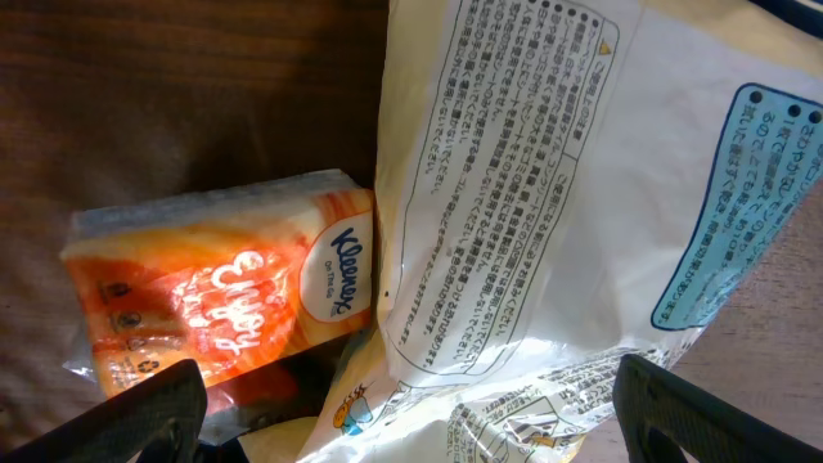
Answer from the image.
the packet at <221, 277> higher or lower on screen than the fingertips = higher
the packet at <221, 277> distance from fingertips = 52 millimeters
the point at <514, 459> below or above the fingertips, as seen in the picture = below
